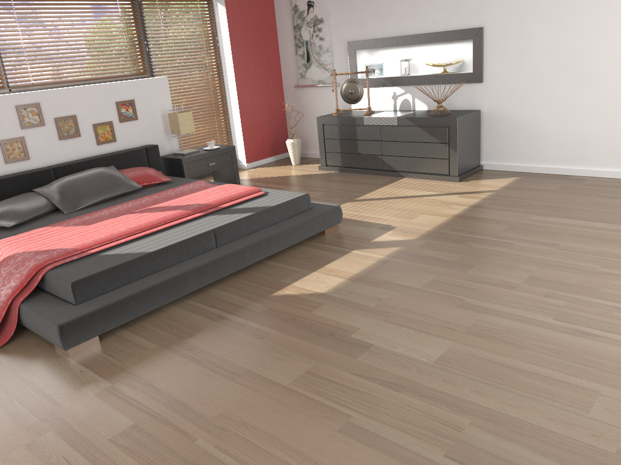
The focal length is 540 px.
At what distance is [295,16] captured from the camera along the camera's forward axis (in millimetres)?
6468

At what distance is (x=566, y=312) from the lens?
2575 mm

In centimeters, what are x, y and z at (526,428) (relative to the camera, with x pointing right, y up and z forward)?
(74, -67, 185)

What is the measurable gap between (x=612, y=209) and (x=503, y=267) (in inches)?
54.8

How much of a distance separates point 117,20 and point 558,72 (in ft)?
14.0

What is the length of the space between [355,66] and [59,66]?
3079 millimetres

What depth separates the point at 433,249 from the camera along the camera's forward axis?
11.6ft

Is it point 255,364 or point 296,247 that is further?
point 296,247

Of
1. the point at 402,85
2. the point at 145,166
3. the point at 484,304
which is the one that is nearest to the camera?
the point at 484,304

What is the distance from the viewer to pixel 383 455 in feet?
5.89

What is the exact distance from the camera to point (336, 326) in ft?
8.74

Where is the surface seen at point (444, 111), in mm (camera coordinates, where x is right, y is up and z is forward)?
(1349, 1215, 5402)

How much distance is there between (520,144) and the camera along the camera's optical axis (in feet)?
17.0

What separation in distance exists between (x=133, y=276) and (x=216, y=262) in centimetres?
49

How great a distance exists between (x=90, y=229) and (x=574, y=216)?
3.33 meters

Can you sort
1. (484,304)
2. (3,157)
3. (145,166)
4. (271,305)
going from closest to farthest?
(484,304)
(271,305)
(3,157)
(145,166)

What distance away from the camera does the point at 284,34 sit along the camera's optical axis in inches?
263

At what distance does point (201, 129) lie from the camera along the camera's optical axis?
630 cm

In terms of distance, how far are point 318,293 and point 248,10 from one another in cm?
451

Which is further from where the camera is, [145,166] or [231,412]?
[145,166]

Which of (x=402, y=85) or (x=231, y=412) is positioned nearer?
(x=231, y=412)

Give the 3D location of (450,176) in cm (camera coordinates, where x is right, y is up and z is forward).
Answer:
(133, 54, 513)

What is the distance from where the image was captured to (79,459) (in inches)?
75.3
